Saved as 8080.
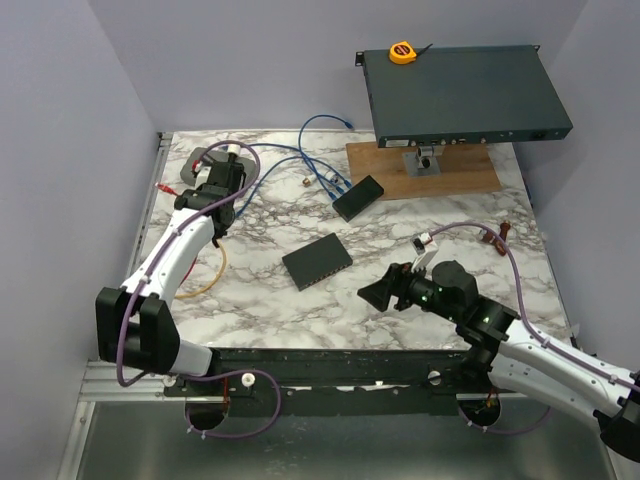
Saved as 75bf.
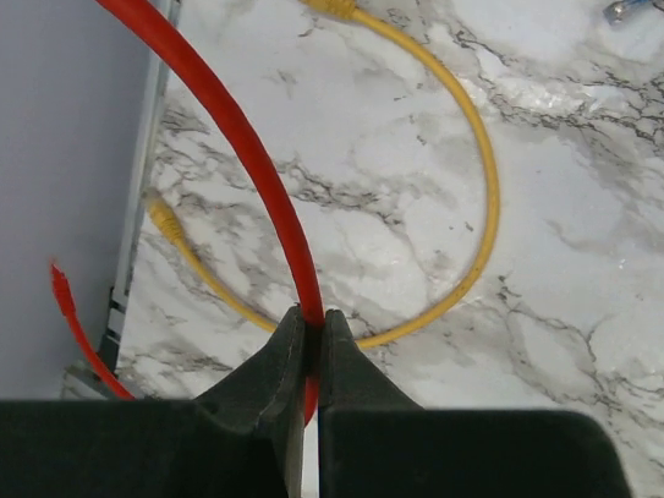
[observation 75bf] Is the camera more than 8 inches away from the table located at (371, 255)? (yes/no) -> Yes.
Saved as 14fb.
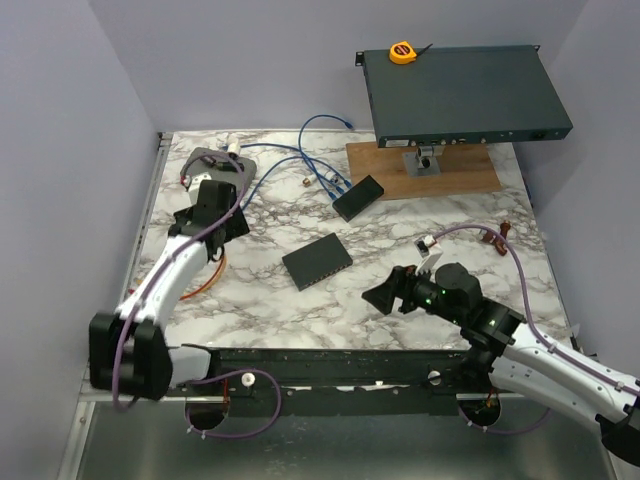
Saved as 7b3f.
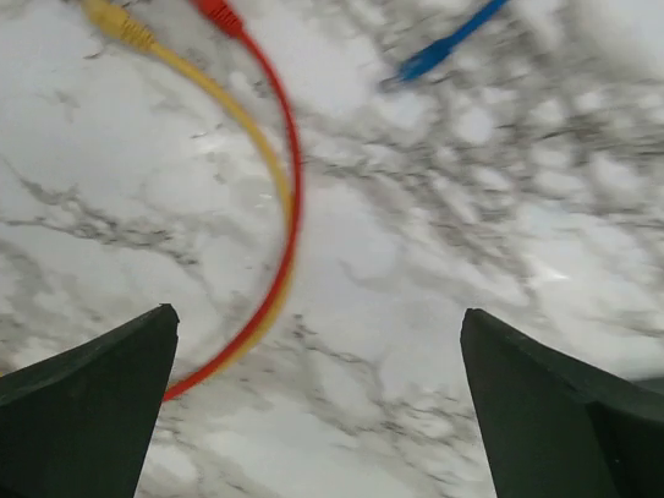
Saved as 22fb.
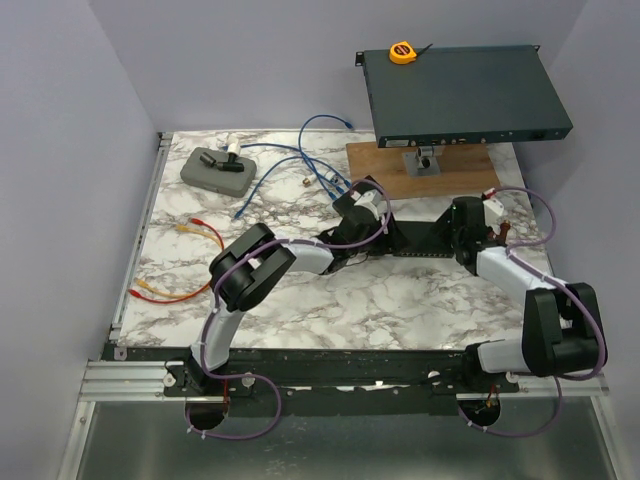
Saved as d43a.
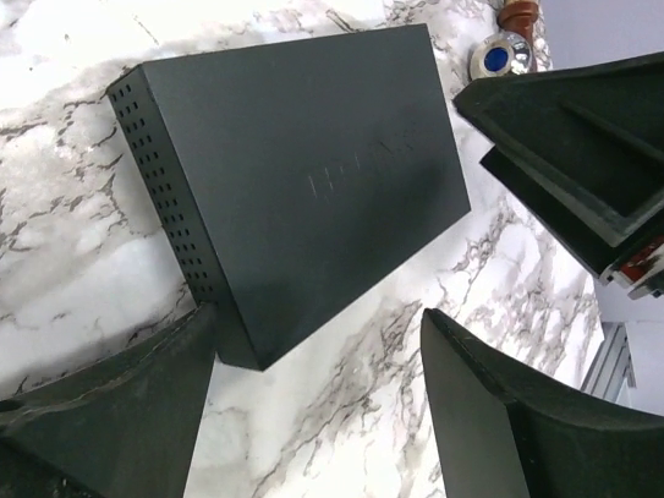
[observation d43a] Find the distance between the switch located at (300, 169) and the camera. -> 6.7 inches.
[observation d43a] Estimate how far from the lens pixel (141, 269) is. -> 6.1 inches.
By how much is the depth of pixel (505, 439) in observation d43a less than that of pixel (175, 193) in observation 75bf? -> 10.5 inches.
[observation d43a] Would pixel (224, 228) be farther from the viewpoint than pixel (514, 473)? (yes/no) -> Yes.
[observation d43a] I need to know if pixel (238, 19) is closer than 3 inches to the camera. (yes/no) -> No.
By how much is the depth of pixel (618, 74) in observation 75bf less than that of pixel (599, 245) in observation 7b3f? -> 2.3 inches.
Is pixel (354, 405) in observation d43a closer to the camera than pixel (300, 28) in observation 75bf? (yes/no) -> Yes.
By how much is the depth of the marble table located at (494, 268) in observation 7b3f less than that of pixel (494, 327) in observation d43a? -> 2.3 inches.
